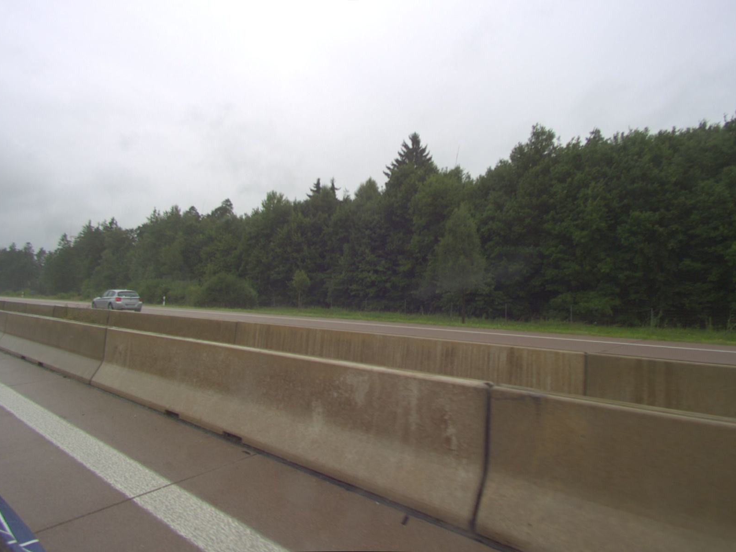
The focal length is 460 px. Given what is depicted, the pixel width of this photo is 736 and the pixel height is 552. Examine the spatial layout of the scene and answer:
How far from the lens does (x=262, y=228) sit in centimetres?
7039

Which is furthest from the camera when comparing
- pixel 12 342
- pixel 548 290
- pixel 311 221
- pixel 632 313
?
pixel 311 221

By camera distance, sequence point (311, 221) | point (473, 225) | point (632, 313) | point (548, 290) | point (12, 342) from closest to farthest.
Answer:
point (12, 342) → point (473, 225) → point (632, 313) → point (548, 290) → point (311, 221)

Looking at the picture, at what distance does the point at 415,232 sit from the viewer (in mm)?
51769

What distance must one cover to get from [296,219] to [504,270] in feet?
108

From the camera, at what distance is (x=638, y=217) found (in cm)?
3599

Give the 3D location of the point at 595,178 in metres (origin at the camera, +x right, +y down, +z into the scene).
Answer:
(19.71, -8.20, 40.23)

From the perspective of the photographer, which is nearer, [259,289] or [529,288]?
[529,288]

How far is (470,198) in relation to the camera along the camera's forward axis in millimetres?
48662

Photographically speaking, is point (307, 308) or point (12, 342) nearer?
point (12, 342)

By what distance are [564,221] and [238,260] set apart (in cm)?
5227

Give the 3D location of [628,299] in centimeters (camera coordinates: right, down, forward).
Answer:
(2101, 185, 3768)

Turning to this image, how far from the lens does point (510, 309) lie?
1696 inches

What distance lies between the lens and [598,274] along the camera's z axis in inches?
1510

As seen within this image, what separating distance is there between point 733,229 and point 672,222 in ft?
12.5

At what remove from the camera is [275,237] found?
6816 centimetres

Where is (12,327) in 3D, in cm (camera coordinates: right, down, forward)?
(-790, 111, 998)

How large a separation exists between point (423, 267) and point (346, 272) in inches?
404

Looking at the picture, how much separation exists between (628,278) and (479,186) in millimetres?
20027

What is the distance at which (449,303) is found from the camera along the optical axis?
153ft

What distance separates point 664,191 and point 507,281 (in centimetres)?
1408

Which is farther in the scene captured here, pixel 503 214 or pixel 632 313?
pixel 503 214

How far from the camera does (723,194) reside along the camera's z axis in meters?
33.0
